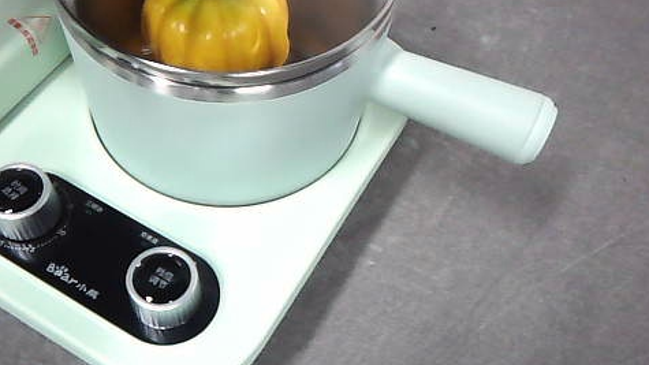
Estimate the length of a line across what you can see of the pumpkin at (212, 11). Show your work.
Physical size ≈ 7.8 cm
Opposite edges: (142, 7), (289, 16)
Apparent size = √((289 − 142)² + (16 − 7)²) = 147 px
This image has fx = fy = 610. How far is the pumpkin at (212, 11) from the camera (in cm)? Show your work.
Distance from the camera = focal length × physical size ÷ apparent size = 610 × 7.8 ÷ 147 = 32.4 cm
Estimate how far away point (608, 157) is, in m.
0.411
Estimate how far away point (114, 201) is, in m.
0.319
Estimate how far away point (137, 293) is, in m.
0.275
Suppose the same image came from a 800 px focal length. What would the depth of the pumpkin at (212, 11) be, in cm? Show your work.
Distance from the camera = focal length × physical size ÷ apparent size = 800 × 7.8 ÷ 147 = 42.4 cm
